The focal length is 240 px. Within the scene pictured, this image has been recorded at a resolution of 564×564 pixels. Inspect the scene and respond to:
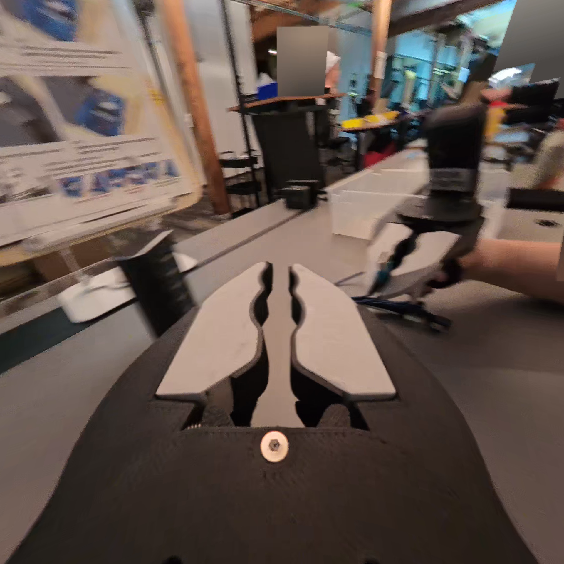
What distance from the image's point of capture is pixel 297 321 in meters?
0.11

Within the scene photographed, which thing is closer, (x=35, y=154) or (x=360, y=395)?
(x=360, y=395)

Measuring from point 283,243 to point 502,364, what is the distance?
416 mm

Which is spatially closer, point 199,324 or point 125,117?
point 199,324

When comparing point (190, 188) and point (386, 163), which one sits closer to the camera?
point (190, 188)

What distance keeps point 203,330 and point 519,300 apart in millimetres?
411

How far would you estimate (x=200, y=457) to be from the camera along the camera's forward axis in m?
0.05

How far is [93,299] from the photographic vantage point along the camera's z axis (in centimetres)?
42.9

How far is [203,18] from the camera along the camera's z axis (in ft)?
13.21

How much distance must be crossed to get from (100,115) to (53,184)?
0.422ft

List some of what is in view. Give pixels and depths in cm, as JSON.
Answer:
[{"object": "blurred hub", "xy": [155, 290], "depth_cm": 18.4}]

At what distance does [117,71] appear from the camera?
0.37 m

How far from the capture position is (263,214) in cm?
73.9

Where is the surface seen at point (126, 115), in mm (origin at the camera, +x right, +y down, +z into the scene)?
(-248, -266, 378)

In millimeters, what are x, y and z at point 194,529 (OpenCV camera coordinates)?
(-15, 42, 40)

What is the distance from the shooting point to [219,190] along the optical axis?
3.05m

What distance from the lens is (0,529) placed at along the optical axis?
17.9 cm

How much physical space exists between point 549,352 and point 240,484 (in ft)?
1.15
